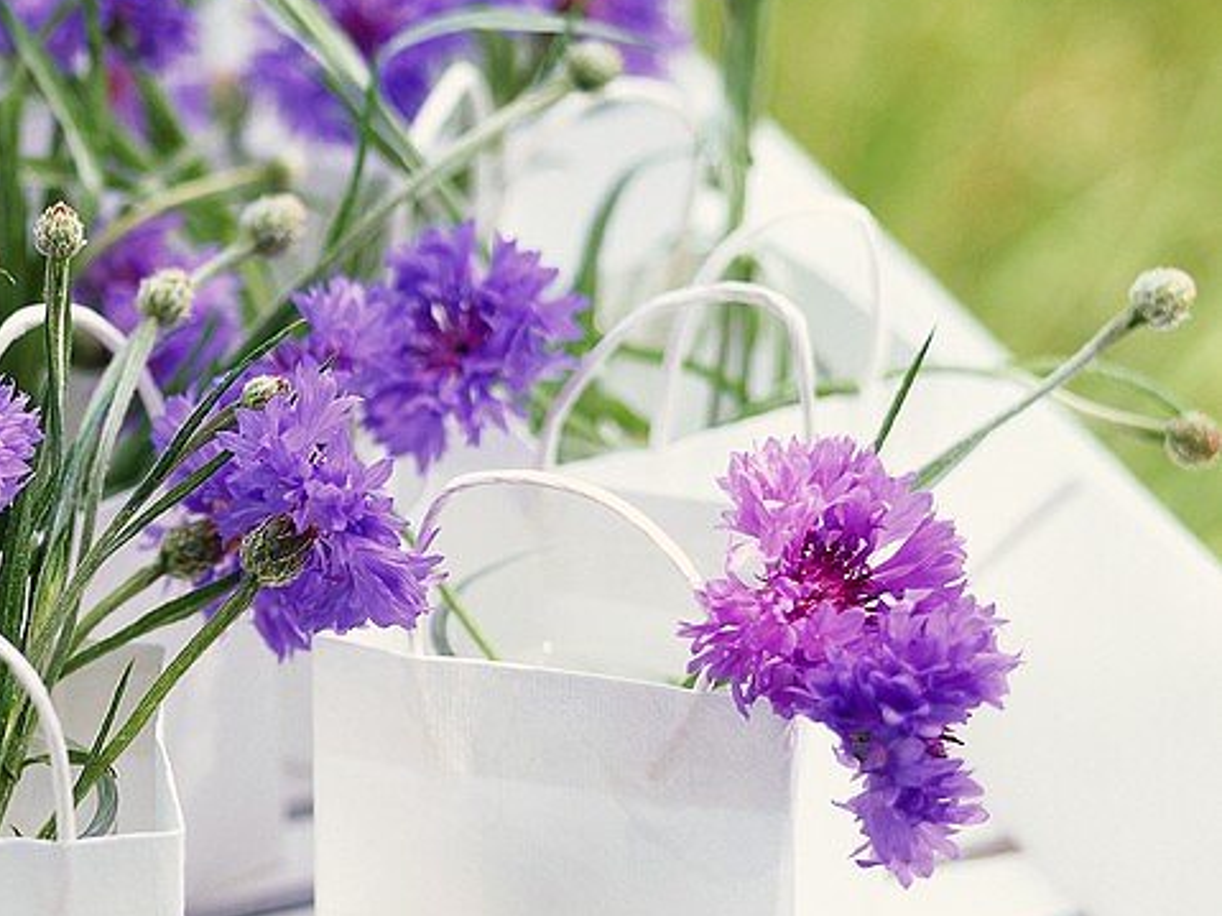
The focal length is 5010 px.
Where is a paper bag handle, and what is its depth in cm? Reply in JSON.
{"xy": [575, 491], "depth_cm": 84.5}
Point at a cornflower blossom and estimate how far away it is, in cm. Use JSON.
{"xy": [858, 636], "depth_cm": 79.9}
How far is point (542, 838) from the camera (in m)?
0.850
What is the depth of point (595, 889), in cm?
85.0
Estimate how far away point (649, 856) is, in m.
0.844
